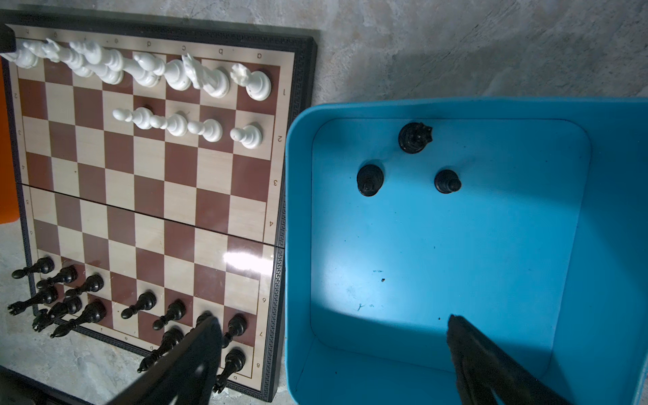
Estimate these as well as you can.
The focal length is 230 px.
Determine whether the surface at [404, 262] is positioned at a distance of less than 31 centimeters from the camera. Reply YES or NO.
YES

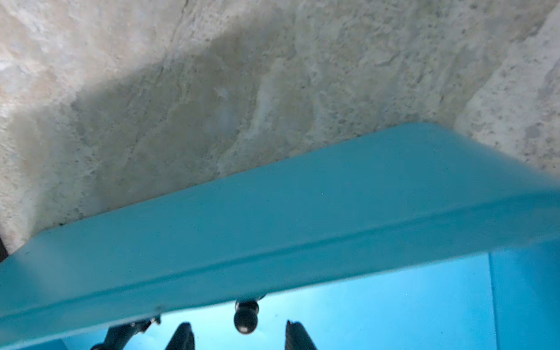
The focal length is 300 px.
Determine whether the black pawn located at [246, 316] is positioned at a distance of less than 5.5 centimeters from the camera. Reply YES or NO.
NO

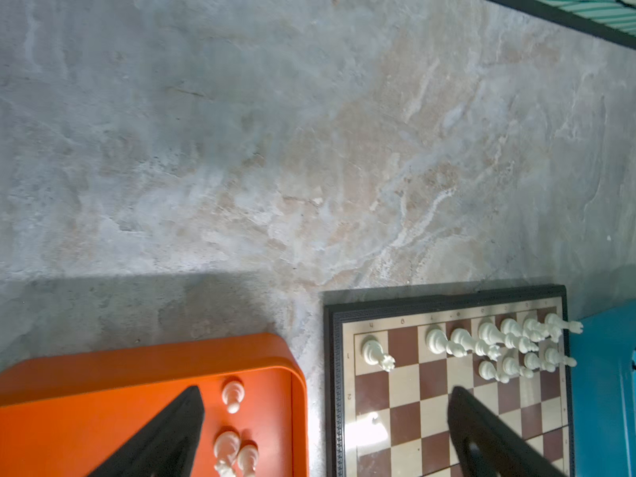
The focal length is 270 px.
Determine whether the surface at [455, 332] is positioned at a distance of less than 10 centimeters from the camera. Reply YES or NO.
NO

